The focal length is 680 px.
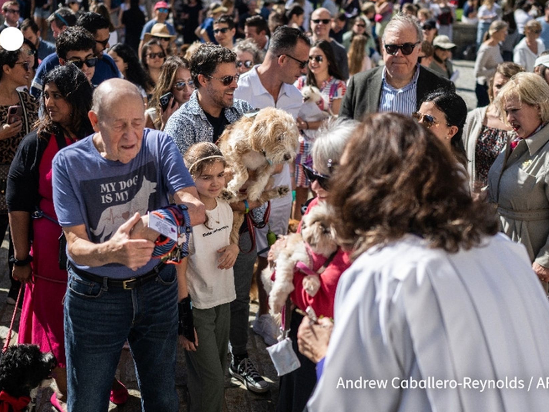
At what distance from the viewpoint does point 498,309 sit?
75.1 inches

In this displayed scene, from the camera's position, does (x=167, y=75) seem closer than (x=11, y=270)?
No

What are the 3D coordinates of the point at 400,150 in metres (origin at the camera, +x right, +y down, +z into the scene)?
(0.37, -0.16, 2.00)

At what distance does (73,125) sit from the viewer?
3.64m

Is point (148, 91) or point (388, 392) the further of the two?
point (148, 91)

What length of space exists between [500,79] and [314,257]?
417 centimetres

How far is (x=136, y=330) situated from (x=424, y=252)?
175cm

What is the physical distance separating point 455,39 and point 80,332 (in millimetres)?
20484

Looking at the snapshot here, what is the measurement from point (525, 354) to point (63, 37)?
177 inches

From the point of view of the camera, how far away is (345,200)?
79.8 inches

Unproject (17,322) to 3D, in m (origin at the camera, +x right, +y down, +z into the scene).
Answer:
(-1.96, 0.89, 5.12)

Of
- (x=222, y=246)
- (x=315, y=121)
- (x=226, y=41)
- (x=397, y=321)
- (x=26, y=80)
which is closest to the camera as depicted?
(x=397, y=321)

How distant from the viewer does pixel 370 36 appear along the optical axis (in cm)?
1309

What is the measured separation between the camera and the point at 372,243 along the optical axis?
1968mm

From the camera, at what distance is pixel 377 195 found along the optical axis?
196cm

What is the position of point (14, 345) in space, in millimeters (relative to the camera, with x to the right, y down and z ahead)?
(-1355, 726, 3506)

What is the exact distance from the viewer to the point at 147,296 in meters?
3.07

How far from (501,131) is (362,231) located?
3467 millimetres

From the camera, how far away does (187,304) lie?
3435 mm

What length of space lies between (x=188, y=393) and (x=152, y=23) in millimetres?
8650

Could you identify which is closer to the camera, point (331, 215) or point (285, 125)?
point (331, 215)

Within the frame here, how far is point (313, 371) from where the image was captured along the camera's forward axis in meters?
3.10

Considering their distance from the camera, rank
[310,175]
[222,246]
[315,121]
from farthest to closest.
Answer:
1. [315,121]
2. [222,246]
3. [310,175]
